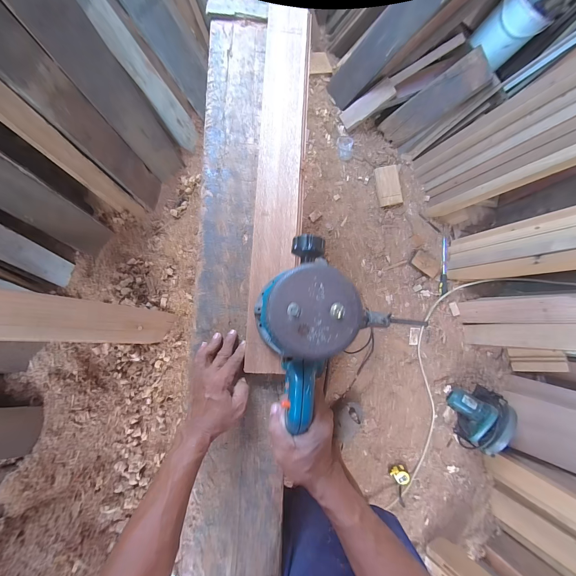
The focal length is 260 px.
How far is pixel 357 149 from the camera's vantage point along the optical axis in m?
1.165

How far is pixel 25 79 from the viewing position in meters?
0.555

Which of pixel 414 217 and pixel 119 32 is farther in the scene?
pixel 414 217

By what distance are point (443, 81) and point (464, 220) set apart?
0.548 m

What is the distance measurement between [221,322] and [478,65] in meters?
1.210

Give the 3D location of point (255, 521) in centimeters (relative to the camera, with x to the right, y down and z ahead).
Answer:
(-5.7, 40.9, 45.9)

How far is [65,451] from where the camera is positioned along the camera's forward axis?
2.277ft

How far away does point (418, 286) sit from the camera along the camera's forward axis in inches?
46.02

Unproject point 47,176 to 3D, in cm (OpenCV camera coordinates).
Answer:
(-69.3, -32.1, 75.6)

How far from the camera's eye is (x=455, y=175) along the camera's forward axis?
1.063m

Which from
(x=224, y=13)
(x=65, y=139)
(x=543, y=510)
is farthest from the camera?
(x=543, y=510)

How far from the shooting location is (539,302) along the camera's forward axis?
3.058ft

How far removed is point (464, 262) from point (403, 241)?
26.3 cm

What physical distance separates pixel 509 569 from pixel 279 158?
172.5cm

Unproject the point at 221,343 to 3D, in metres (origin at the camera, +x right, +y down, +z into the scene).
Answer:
(-0.122, 0.102, 0.482)

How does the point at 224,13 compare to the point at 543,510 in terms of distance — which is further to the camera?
the point at 543,510

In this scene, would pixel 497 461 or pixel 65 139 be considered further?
pixel 497 461

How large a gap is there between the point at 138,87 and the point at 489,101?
4.061ft

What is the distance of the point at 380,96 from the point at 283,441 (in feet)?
4.206

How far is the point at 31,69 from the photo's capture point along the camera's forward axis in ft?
1.831

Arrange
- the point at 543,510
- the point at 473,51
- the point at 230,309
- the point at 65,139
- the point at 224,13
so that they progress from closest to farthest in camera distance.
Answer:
the point at 230,309, the point at 224,13, the point at 65,139, the point at 473,51, the point at 543,510

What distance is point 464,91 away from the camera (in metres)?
0.959

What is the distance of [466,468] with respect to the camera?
1119 millimetres
